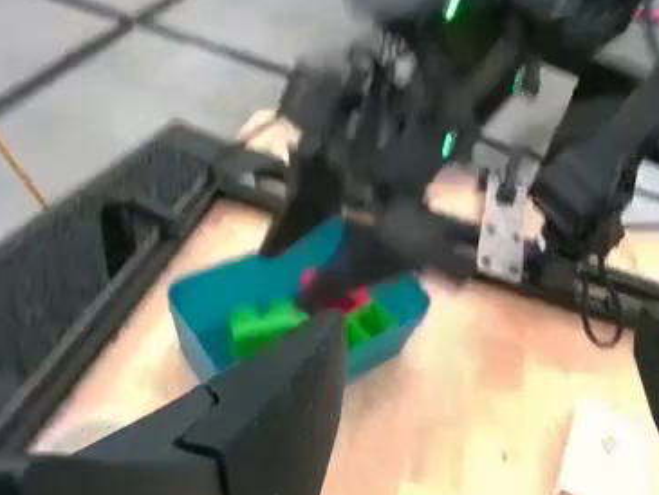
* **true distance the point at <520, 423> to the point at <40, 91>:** 2154 millimeters
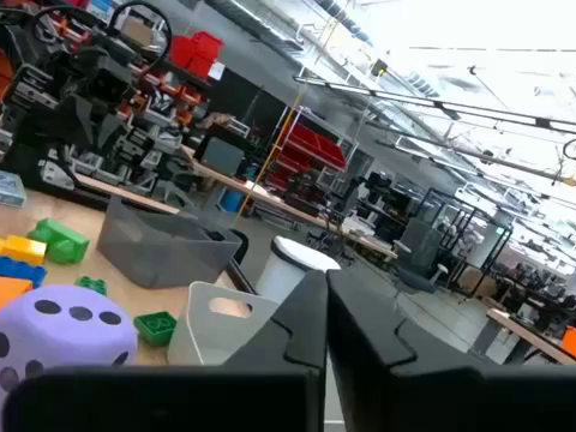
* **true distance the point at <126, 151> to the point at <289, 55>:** 4773 millimeters
